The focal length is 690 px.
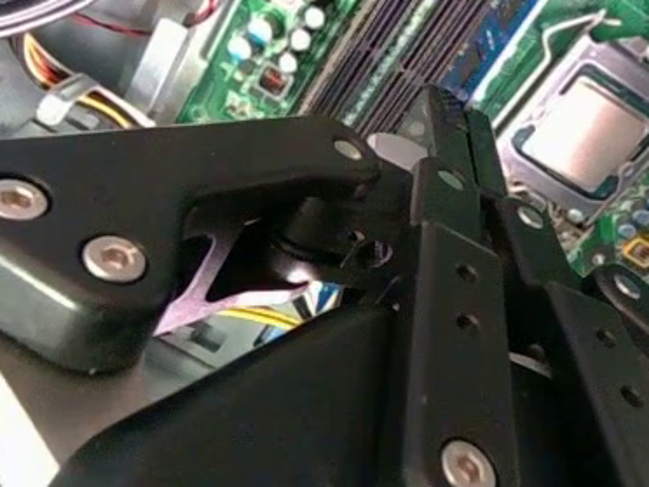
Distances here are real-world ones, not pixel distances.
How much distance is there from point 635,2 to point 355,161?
0.130 metres

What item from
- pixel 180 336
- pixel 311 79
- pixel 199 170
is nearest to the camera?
pixel 199 170

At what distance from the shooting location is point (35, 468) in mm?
71

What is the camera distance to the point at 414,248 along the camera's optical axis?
0.319 ft

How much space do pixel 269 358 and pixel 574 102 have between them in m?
0.167

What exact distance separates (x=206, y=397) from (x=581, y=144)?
182 millimetres

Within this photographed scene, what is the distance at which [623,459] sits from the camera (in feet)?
0.245

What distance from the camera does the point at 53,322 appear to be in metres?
0.073

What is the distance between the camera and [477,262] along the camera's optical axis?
0.323ft

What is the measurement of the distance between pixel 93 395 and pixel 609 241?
0.210 meters

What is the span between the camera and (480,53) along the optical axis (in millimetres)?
180

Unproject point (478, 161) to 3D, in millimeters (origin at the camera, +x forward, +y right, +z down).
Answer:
(143, 33, -17)

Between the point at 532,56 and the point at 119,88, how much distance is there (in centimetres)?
15.3

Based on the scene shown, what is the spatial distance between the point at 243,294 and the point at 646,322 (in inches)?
2.62

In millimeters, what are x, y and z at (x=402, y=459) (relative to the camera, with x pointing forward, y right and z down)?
(66, 7, 20)

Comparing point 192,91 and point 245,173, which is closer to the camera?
point 245,173

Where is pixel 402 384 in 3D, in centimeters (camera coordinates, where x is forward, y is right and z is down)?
(7.5, 0.8, 1.5)

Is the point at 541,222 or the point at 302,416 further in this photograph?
the point at 541,222

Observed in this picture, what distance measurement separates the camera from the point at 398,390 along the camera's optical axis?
2.97 inches

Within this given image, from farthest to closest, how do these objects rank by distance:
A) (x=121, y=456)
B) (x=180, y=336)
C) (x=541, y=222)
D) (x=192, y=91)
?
(x=180, y=336)
(x=192, y=91)
(x=541, y=222)
(x=121, y=456)

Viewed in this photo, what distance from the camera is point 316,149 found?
114 mm

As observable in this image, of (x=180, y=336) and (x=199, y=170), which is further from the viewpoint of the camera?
(x=180, y=336)

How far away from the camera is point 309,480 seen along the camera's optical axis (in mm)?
68
